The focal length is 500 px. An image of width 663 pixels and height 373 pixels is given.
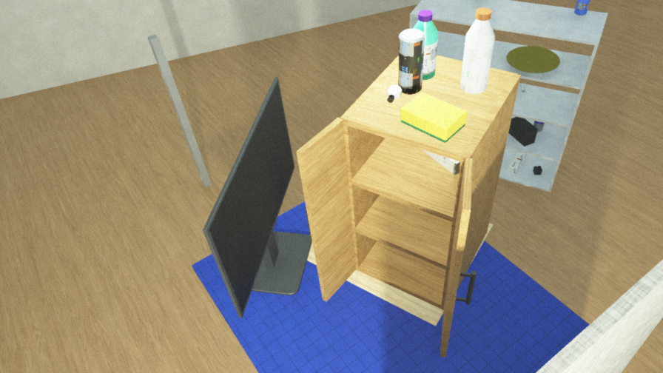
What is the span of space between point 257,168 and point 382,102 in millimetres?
360

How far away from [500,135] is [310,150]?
45.9 centimetres

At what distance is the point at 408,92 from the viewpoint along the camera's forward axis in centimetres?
109.4

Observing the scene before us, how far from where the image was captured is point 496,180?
1.33 metres

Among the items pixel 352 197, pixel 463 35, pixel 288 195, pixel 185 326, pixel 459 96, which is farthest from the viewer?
pixel 288 195

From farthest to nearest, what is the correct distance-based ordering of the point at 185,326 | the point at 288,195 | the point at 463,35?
1. the point at 288,195
2. the point at 463,35
3. the point at 185,326

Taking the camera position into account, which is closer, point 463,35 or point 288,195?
point 463,35

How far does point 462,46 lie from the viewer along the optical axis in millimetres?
2597

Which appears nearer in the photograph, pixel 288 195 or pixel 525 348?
pixel 525 348

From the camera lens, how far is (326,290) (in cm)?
135.2

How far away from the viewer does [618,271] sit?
2356 millimetres

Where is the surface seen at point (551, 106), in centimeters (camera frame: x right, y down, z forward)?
(112.8, -41.1, 254.5)

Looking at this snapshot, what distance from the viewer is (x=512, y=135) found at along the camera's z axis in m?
2.74

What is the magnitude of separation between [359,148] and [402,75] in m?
0.20

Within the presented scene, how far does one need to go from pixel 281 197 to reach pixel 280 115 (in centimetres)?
24.2

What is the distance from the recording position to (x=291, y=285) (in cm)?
142.2

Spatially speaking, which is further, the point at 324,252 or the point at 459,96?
the point at 324,252

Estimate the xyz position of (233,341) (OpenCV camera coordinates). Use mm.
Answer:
(-448, 709, 2271)

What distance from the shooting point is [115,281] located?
256.7 cm

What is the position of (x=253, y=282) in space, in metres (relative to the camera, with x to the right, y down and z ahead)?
(-0.200, 0.245, 1.272)

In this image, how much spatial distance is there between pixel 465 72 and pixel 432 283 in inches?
23.79

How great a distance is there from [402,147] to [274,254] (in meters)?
0.51

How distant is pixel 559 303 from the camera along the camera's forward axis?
4.340ft
